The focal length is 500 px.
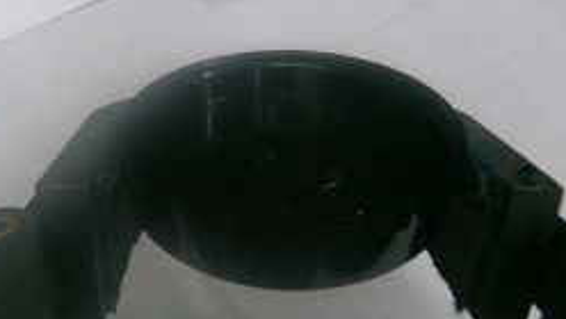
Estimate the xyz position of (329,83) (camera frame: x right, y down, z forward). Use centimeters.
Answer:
(1.1, -1.8, 11.5)

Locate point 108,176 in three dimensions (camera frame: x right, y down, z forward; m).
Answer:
(-0.027, 0.003, 0.076)

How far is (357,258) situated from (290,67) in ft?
0.176

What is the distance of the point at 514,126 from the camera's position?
211mm

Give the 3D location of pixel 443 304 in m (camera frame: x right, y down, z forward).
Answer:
(0.049, 0.044, 0.162)

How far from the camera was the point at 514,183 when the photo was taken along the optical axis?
0.248 ft

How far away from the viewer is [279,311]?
14.5 centimetres

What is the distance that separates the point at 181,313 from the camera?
0.446 ft

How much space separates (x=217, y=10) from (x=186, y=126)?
0.335ft

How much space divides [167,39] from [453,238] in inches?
5.09

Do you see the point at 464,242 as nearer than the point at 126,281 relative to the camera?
Yes

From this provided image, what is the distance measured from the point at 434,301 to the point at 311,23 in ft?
0.378

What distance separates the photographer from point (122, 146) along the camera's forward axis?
0.276ft

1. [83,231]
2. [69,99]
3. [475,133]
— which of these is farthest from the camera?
[69,99]

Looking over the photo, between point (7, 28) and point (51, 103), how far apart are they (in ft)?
0.118

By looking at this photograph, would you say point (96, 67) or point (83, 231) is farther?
point (96, 67)

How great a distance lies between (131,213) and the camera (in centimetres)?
8.6

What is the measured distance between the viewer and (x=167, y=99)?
10.2 cm

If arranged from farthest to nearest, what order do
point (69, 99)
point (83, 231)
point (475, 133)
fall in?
point (69, 99) > point (475, 133) > point (83, 231)

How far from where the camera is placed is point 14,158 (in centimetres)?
14.2

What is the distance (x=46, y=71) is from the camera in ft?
0.520

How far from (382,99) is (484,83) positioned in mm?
128

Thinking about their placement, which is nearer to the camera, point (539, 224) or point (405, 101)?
point (539, 224)
